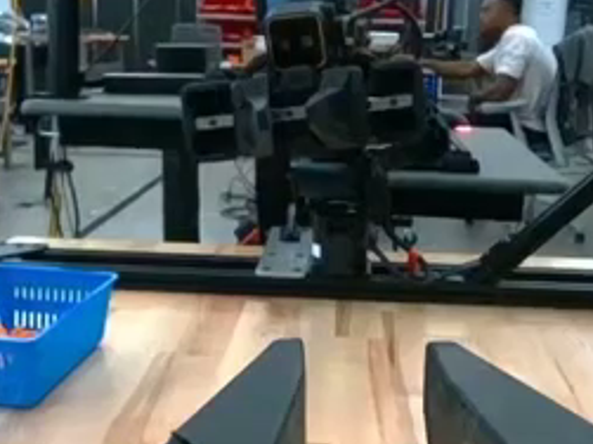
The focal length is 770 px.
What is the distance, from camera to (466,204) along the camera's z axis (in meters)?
1.054

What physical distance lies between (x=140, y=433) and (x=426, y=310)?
1.086ft

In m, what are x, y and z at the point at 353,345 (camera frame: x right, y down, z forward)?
(0.048, 0.105, 0.645)

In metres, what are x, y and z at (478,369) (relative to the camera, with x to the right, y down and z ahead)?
(0.022, 0.018, 0.094)

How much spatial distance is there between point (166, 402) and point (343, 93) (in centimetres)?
25.5

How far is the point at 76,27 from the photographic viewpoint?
114.9 cm

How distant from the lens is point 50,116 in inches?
44.28

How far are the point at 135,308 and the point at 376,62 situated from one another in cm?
32.5

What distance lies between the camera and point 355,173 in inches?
28.37

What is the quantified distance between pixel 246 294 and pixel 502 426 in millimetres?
691

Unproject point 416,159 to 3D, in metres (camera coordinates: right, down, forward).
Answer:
(0.155, -0.080, 0.994)

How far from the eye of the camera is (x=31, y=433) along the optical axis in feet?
1.618

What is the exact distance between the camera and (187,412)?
527 millimetres

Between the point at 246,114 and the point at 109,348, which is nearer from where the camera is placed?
the point at 246,114

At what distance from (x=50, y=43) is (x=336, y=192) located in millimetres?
630

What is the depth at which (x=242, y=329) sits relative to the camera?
0.674 m

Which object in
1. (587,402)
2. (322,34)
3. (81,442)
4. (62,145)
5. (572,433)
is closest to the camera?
(572,433)

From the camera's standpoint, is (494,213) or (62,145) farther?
(62,145)

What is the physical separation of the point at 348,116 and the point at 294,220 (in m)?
0.332

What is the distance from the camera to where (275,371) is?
0.305ft

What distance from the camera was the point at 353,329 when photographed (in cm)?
68.1

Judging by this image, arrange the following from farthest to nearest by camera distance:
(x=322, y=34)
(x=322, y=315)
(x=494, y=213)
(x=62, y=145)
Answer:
1. (x=62, y=145)
2. (x=494, y=213)
3. (x=322, y=315)
4. (x=322, y=34)

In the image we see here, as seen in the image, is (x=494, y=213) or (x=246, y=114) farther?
(x=494, y=213)
